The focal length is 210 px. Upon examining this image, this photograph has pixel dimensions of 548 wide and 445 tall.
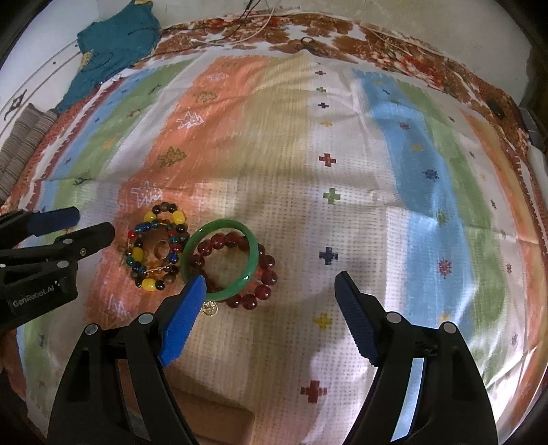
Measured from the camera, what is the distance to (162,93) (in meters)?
0.299

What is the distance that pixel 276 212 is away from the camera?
0.633 ft

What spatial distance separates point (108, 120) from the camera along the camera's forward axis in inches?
11.04

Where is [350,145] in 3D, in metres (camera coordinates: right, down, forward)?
(0.094, -0.096, 0.232)

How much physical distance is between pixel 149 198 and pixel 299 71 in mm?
337

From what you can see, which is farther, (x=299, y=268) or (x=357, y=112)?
(x=357, y=112)

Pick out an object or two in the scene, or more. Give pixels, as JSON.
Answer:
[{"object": "small gold ring", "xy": [161, 249]}]

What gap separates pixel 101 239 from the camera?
0.357 ft

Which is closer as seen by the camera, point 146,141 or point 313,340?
point 313,340

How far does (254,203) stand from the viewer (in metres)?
0.196

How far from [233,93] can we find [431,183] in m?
0.317

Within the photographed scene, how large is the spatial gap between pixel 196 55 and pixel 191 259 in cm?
52.2

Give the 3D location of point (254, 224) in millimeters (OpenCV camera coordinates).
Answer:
(-17, 0, 190)

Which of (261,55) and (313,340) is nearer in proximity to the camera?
(313,340)

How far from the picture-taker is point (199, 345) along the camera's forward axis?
14.5 centimetres

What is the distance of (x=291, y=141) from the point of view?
0.233 m

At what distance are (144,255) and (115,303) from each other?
0.060 meters

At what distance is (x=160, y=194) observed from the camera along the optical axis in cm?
19.4
